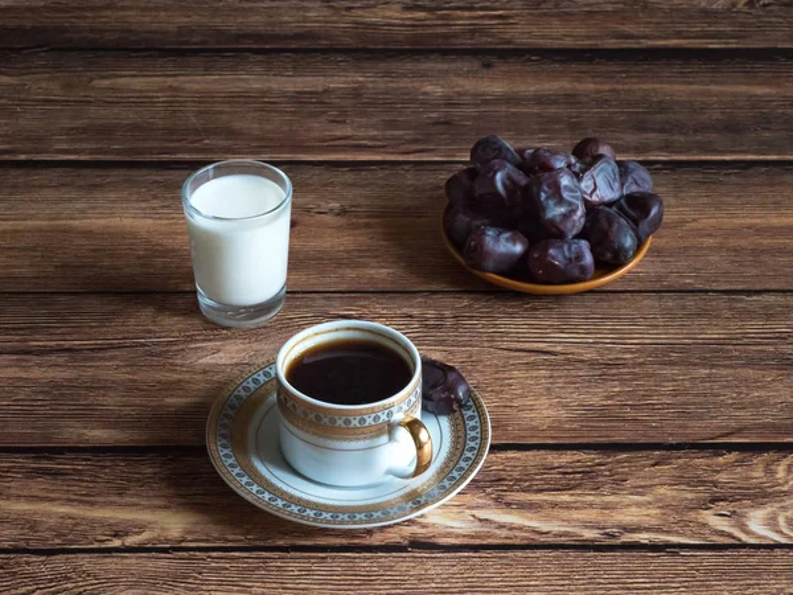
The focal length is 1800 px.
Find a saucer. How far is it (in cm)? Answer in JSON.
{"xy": [331, 503], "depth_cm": 77.0}
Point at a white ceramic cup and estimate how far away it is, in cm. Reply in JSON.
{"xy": [356, 425], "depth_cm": 76.2}
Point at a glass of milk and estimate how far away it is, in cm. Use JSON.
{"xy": [239, 239], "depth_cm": 87.4}
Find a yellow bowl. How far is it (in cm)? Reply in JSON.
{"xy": [549, 288], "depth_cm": 91.1}
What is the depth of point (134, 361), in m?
0.87
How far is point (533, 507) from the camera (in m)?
0.79
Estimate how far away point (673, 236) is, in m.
0.97
